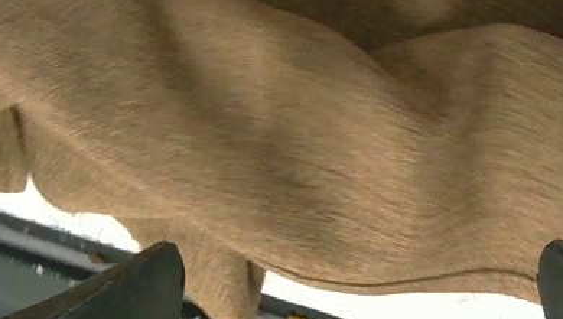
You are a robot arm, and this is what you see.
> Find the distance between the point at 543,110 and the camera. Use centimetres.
16.2 centimetres.
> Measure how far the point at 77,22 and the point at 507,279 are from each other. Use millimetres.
156 millimetres.
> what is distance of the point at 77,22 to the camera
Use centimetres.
17.7 centimetres.
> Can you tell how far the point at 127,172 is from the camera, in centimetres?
18.3 centimetres.
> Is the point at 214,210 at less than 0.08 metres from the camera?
No.
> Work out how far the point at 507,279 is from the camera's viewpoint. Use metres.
0.207 metres.
